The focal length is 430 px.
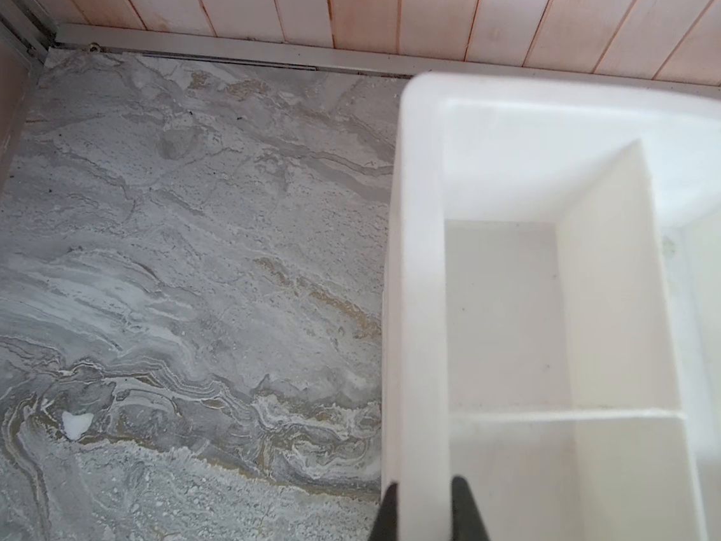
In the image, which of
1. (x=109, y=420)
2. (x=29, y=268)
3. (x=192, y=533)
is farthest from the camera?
(x=29, y=268)

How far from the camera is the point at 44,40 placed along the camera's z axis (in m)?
0.444

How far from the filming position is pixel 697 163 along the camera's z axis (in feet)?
0.423

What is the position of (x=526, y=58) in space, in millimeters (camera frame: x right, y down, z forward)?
(171, -204, 410)

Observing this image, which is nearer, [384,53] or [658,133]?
[658,133]

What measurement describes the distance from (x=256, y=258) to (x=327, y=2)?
0.746ft

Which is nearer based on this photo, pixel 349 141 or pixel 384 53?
pixel 349 141

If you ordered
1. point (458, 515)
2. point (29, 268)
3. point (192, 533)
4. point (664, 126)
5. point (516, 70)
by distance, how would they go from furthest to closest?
1. point (516, 70)
2. point (29, 268)
3. point (192, 533)
4. point (664, 126)
5. point (458, 515)

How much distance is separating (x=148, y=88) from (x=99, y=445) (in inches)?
11.03

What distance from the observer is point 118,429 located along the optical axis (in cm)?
34.2

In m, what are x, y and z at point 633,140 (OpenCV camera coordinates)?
(0.087, -0.039, 0.123)

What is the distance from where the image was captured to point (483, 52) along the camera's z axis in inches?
16.20

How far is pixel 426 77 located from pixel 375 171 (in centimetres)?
26.6

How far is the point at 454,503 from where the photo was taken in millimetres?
83

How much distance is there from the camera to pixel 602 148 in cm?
12.7

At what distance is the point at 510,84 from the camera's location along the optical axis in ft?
0.382

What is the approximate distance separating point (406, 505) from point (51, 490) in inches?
13.70

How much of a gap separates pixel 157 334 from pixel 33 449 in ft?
0.337

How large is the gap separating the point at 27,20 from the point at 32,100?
77 mm

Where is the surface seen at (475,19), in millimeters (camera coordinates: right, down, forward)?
(109, -220, 381)

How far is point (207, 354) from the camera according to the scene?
1.151 ft

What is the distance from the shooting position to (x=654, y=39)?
1.211 ft

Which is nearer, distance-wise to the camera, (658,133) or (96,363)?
(658,133)
